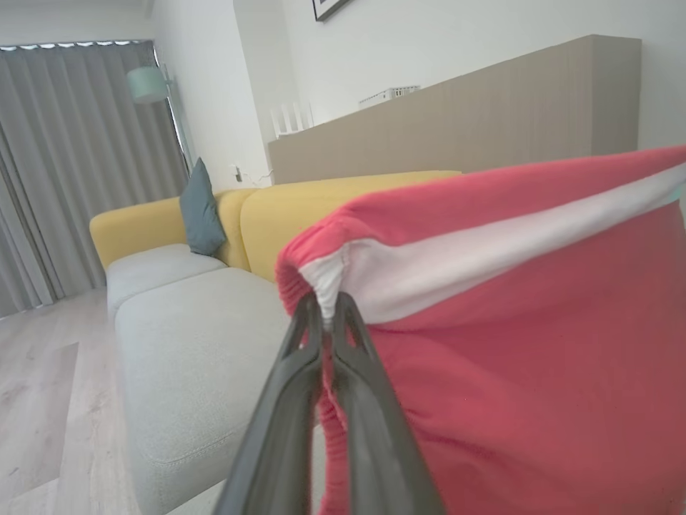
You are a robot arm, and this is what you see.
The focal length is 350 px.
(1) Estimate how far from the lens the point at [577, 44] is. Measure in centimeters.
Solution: 67.5 centimeters
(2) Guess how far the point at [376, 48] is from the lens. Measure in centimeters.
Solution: 143.6 centimeters
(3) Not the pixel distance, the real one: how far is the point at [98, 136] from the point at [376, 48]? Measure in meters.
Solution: 2.774 meters
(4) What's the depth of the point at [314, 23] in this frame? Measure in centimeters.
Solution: 167.7 centimeters
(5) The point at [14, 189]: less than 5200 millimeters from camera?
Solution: yes
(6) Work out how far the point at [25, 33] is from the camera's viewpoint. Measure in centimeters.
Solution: 257.1 centimeters
